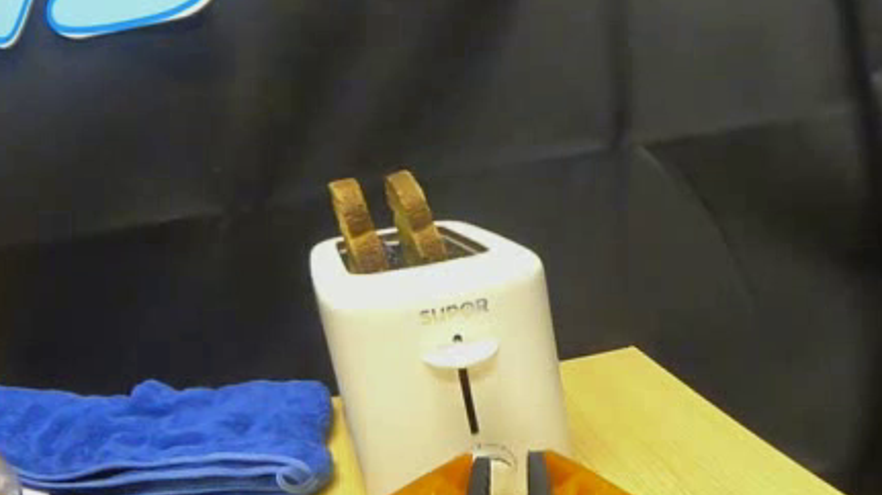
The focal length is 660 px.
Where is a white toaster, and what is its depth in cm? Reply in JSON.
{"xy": [438, 328], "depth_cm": 31.4}
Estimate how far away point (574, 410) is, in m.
0.46
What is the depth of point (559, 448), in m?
0.34
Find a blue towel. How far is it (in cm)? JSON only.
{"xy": [164, 451], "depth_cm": 36.0}
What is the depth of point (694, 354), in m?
0.57
